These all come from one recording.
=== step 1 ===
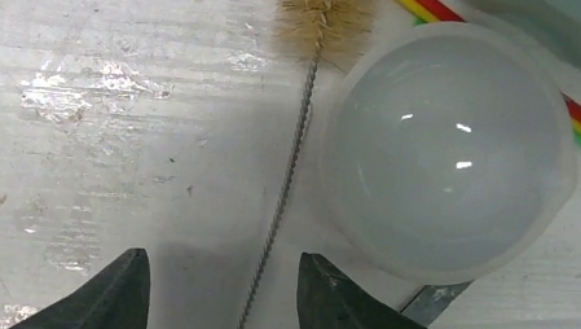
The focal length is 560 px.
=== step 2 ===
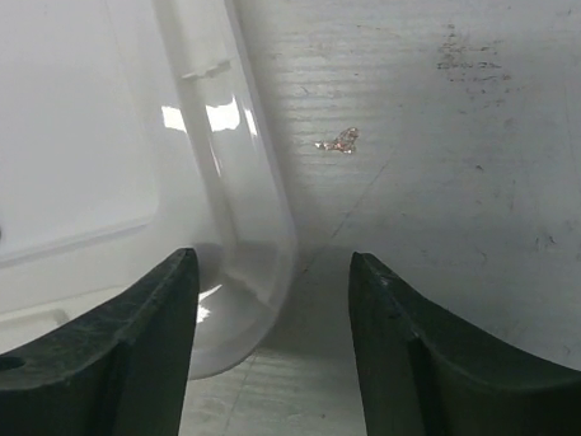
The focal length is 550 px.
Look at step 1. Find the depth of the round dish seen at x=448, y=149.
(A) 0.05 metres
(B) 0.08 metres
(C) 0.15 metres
C

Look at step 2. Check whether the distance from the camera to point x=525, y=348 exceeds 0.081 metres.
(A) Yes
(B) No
A

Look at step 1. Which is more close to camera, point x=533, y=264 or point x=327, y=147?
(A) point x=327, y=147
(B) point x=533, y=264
A

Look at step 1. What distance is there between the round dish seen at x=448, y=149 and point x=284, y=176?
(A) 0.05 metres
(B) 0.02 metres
A

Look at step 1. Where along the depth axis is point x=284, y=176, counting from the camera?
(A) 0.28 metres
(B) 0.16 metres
B

